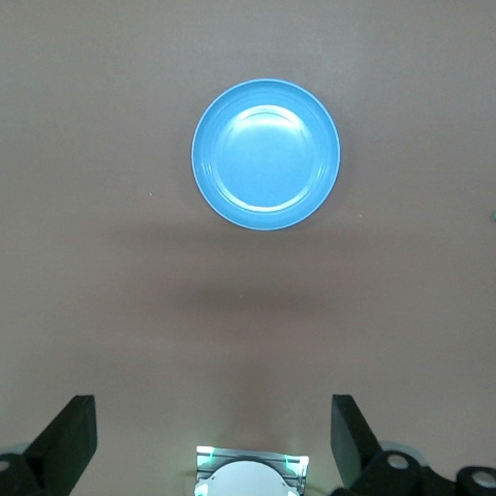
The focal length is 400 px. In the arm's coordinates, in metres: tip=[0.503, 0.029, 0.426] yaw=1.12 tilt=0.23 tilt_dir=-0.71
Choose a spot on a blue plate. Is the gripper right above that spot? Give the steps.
Blue plate: at (265, 155)
Spot straight below the gripper: (249, 204)
Offset right in the picture ≈ 0.022 m
Offset up in the picture ≈ 0.067 m
Picture right, in the arm's axes = (cos(yaw), sin(yaw)) = (cos(1.12), sin(1.12)) = (0.436, 0.900)
Picture up, in the arm's axes = (-sin(yaw), cos(yaw)) = (-0.900, 0.436)
Move = offset right * picture right + offset up * picture up = 0.022 * (0.436, 0.900) + 0.067 * (-0.900, 0.436) = (-0.051, 0.049) m
New position = tip + move = (0.503, 0.029) + (-0.051, 0.049) = (0.452, 0.078) m
Length of the move = sqrt((-0.051)^2 + 0.049^2) = 0.071 m
Lined up (within 0.02 m)? 0.071 >= 0.02, so no
